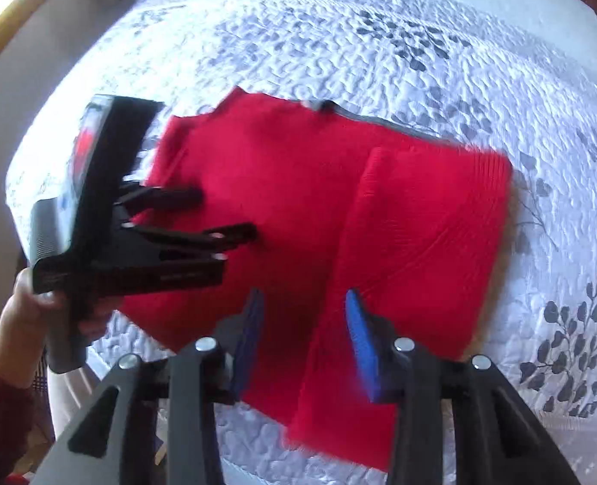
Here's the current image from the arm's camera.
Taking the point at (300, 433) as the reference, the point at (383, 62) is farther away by 11.3 centimeters.
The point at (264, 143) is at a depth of 25.0 centimeters.
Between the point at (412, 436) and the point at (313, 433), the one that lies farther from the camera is the point at (313, 433).
